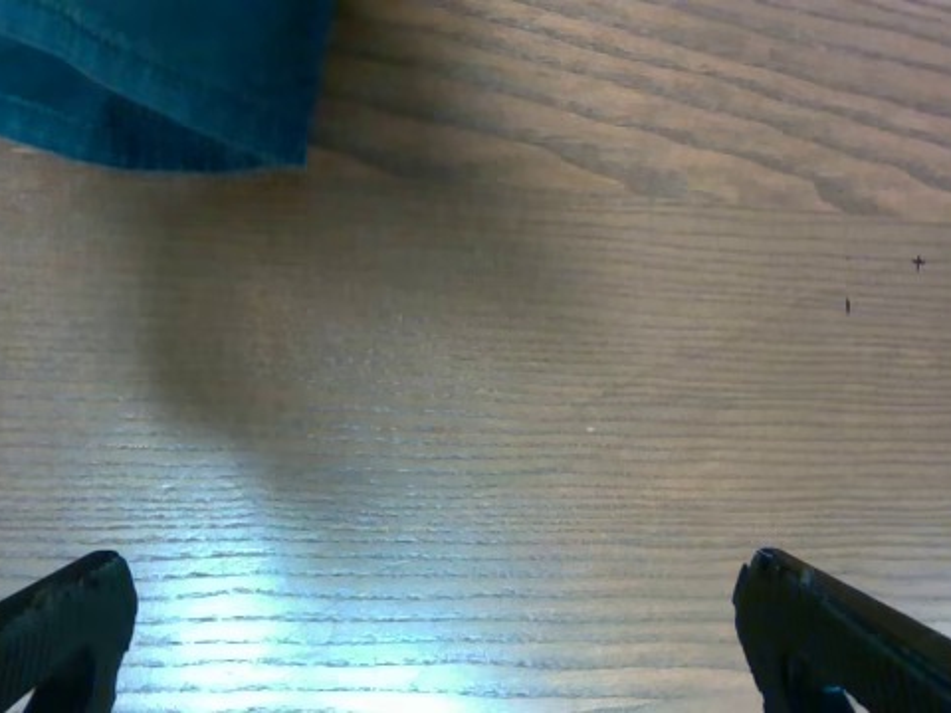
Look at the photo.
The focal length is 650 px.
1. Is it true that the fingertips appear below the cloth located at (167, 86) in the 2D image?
yes
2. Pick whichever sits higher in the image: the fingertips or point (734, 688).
the fingertips
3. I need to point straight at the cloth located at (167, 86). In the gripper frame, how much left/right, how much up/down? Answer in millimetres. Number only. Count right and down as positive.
-72, -62
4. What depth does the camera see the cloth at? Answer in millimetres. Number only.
170
